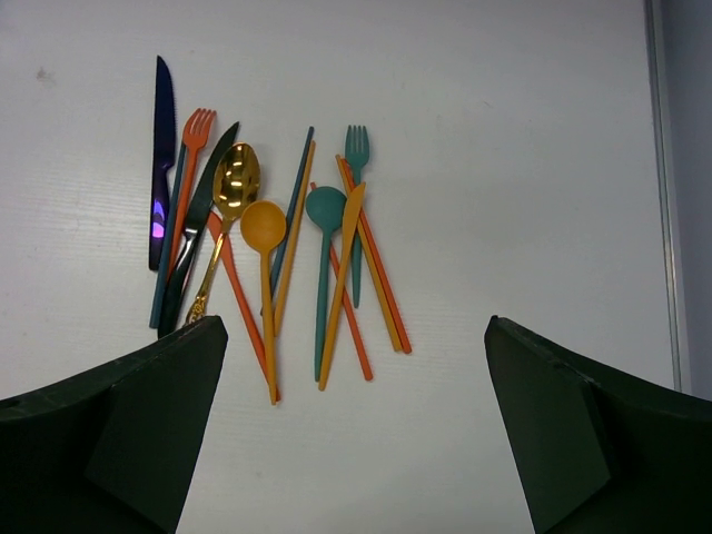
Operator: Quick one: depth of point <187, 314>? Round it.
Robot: I'd estimate 38 centimeters.
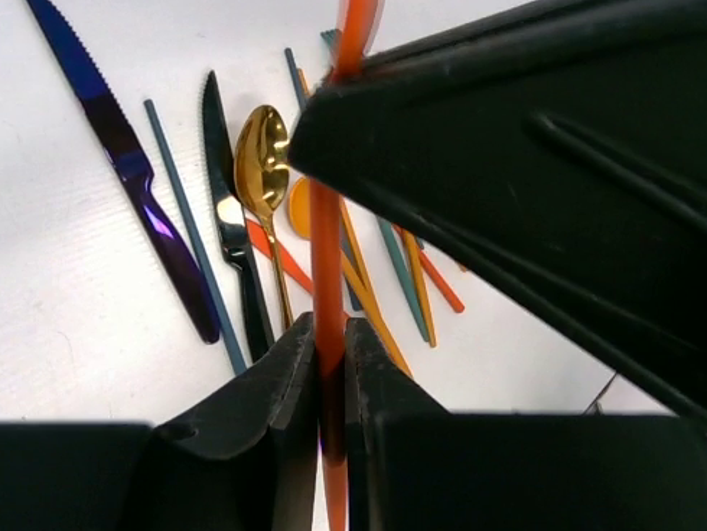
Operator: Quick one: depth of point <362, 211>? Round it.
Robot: I'd estimate 41 centimeters.
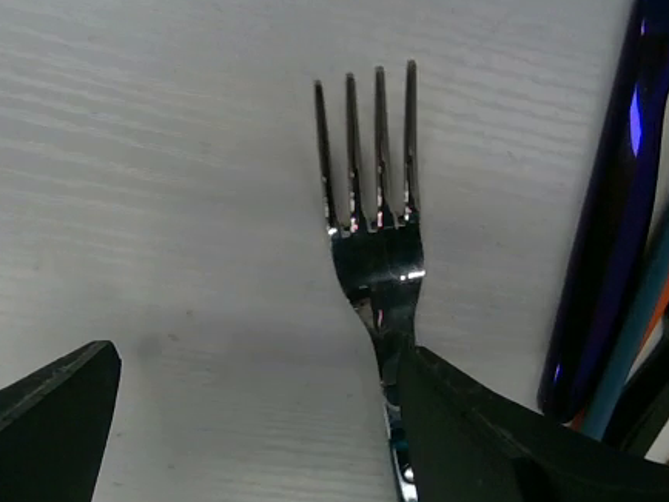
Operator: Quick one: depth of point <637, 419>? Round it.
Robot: I'd estimate 18 centimeters.
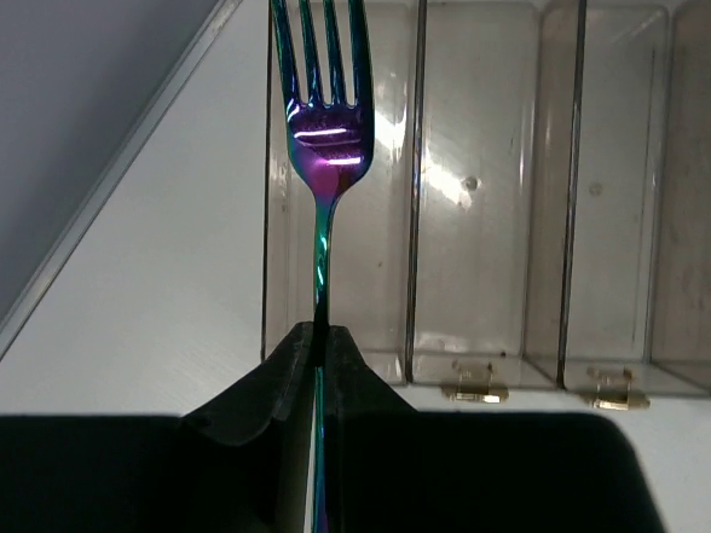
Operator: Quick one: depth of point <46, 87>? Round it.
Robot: I'd estimate 26 centimeters.
